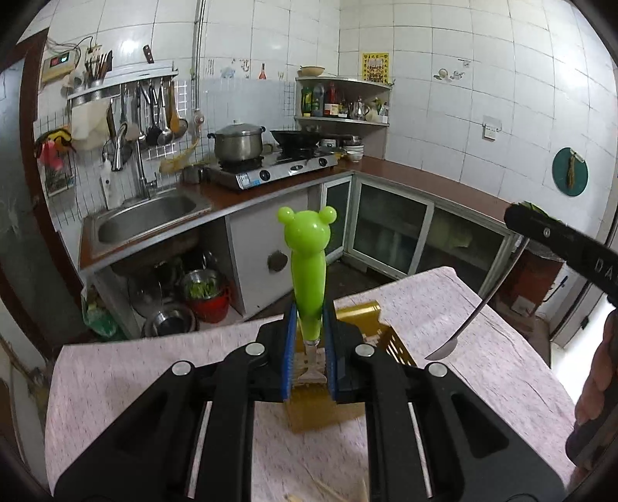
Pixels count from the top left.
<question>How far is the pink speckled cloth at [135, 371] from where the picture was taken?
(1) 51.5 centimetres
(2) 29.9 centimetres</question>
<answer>(2)</answer>
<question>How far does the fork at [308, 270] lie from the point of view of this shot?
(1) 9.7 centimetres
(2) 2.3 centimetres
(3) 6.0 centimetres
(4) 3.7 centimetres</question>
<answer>(1)</answer>
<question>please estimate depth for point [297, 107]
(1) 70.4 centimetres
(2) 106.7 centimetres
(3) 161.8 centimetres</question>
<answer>(3)</answer>
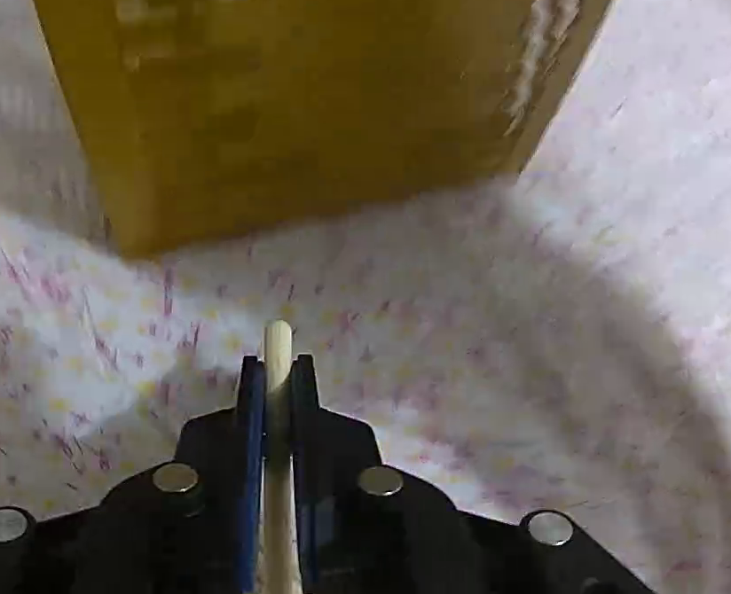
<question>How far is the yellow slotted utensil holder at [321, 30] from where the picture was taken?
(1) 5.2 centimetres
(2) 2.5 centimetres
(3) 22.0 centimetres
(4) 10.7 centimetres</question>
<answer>(4)</answer>
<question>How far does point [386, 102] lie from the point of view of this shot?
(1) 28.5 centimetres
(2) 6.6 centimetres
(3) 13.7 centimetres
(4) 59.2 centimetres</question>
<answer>(3)</answer>
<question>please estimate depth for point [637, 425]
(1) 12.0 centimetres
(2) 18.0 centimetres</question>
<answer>(2)</answer>
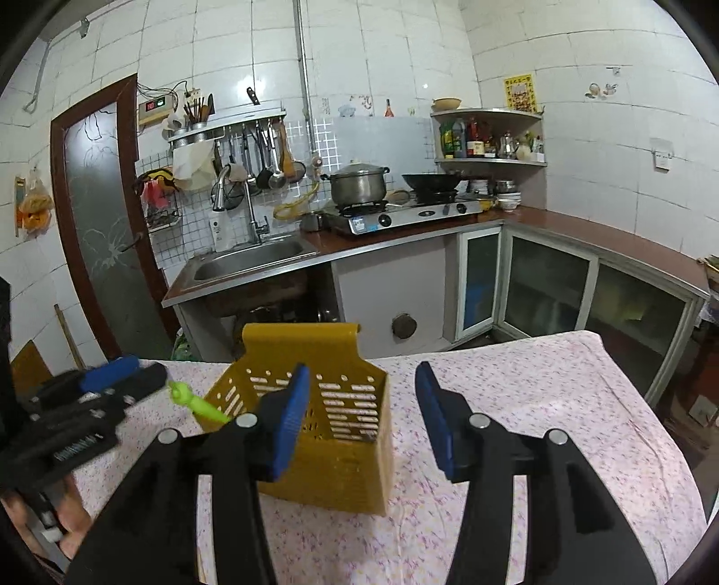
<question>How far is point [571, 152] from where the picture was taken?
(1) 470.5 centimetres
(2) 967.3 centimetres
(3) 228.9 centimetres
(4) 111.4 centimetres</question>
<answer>(4)</answer>
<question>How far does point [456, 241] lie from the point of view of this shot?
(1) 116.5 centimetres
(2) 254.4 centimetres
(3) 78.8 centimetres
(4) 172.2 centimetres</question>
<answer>(1)</answer>
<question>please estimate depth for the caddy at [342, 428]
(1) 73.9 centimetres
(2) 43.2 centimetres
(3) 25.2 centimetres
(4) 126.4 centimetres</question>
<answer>(3)</answer>
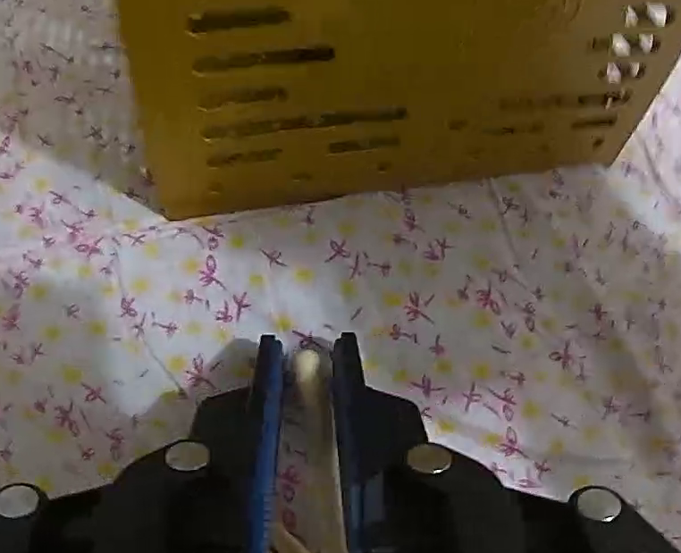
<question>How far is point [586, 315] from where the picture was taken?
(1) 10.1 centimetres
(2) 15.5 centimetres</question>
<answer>(2)</answer>
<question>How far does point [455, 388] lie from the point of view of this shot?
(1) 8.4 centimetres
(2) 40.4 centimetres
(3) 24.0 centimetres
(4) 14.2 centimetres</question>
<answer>(4)</answer>
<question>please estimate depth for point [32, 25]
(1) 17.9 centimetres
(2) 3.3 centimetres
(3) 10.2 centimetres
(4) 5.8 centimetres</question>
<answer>(1)</answer>
